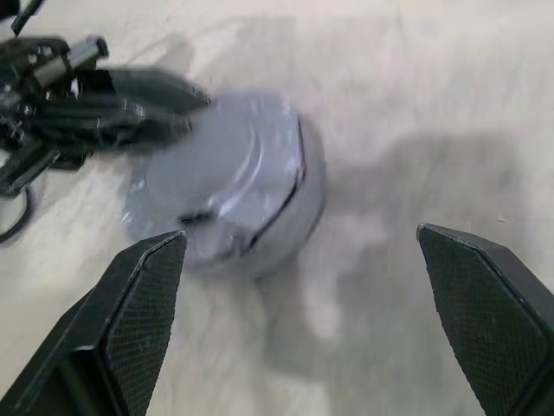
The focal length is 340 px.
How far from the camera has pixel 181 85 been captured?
18.0cm

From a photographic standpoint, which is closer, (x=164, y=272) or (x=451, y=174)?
(x=164, y=272)

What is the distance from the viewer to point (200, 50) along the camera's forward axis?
267 mm

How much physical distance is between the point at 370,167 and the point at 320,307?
2.71 inches

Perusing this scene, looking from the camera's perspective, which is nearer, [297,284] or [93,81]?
[297,284]

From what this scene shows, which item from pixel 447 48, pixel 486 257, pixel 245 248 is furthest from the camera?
pixel 447 48

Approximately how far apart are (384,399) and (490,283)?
0.068m

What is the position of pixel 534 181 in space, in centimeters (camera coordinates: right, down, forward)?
(10.3, -1.0, 13.3)

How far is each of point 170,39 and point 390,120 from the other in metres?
0.216

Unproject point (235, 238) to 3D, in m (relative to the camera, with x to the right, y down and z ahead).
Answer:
(-0.015, 0.012, 0.135)

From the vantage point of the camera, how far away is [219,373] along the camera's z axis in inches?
5.53

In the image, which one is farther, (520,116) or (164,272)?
(520,116)

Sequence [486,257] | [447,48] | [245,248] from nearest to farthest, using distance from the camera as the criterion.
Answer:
[486,257] < [245,248] < [447,48]

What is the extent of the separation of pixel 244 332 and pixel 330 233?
5.6cm

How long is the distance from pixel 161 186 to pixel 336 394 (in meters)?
0.111

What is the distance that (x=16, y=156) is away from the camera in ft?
0.545

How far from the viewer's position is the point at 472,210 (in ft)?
0.447

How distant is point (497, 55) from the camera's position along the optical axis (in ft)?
0.541

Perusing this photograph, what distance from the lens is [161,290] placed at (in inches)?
3.08

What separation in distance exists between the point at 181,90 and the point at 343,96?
8.8 cm

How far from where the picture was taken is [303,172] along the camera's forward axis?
0.143 m

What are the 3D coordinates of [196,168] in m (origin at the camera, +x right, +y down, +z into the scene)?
(-0.033, -0.017, 0.151)

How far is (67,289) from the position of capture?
193 millimetres
